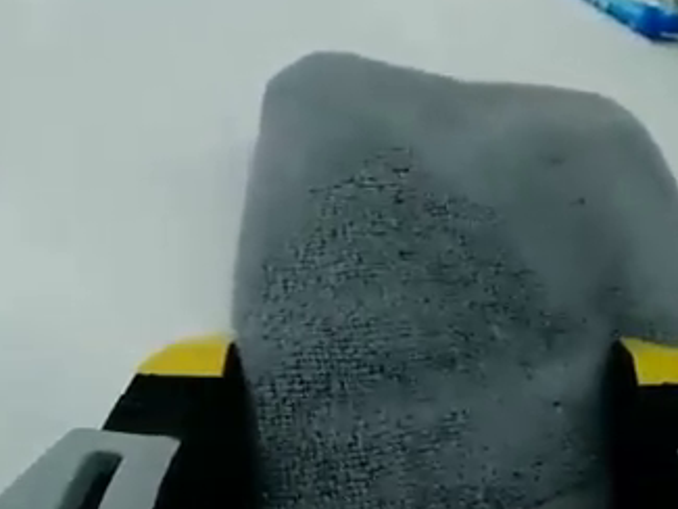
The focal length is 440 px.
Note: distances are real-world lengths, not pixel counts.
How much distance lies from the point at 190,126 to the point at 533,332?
16.9 cm

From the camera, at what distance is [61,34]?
240 millimetres

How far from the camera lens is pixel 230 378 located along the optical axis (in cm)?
10.4

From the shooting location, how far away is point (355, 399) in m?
0.102

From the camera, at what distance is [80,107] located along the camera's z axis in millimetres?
196

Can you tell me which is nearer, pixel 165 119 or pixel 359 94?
pixel 359 94

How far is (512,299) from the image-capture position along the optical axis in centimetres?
11.2

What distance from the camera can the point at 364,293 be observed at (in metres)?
0.109

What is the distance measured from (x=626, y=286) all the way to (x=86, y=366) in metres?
0.169

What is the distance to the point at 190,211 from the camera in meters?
0.166

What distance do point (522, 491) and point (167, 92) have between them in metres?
0.227

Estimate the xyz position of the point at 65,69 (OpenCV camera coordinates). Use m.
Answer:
(-0.173, -0.097, 0.215)

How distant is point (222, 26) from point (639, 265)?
274mm

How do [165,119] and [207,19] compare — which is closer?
[165,119]

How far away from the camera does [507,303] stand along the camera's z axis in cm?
11.1

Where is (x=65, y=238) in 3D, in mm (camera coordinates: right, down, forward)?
(-108, 0, 150)

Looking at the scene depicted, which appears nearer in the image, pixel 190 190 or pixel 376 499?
pixel 376 499

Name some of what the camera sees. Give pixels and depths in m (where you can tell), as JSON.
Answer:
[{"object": "folded grey towel", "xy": [441, 345], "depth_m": 0.107}, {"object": "white table", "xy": [13, 136]}]
